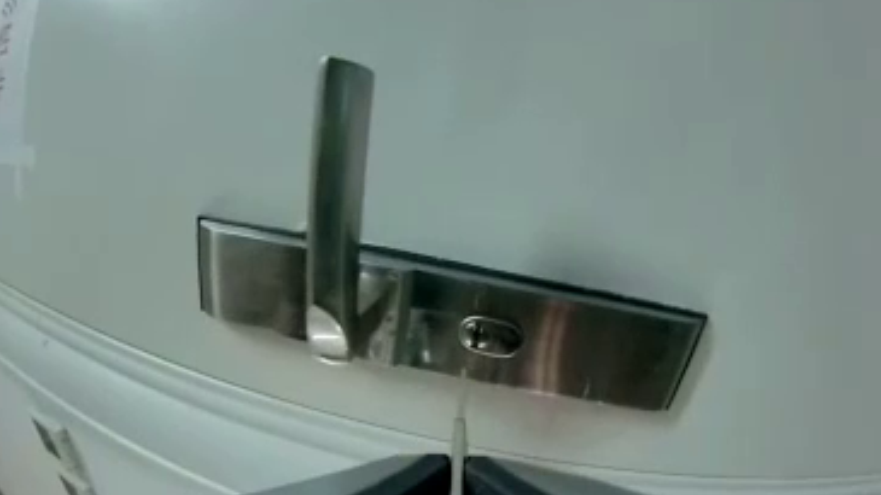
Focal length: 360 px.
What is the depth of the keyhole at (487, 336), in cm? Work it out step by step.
Actual span ~ 3.6 cm
Endpoints: (458, 331), (522, 342)
Span in pixels = sqrt((522 - 458)**2 + (342 - 331)**2) = 65 px
Distance from the camera = focal length * actual span / span in pixels = 360 * 3.6 / 65 = 19.9 cm
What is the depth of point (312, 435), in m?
0.24
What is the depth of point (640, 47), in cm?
15.3
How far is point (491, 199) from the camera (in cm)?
18.4
